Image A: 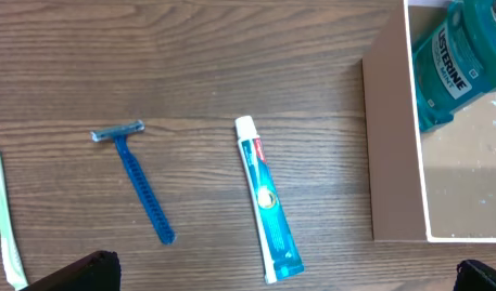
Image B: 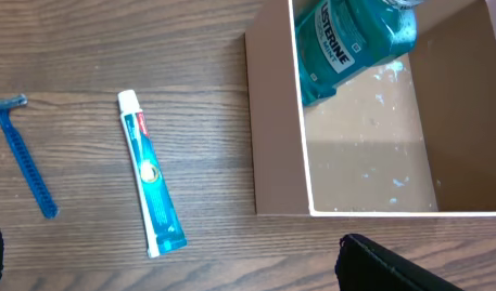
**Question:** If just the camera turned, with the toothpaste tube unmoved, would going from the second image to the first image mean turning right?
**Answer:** no

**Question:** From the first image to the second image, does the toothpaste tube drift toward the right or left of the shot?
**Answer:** left

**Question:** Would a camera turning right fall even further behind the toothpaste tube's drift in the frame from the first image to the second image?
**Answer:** yes

